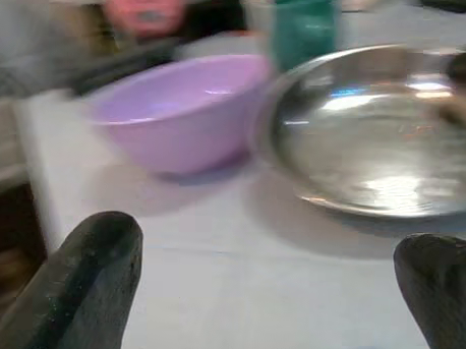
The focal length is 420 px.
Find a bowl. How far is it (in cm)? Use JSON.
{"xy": [181, 118], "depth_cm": 26.1}
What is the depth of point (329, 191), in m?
0.240
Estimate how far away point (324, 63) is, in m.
0.297
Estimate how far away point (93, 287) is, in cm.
6.9
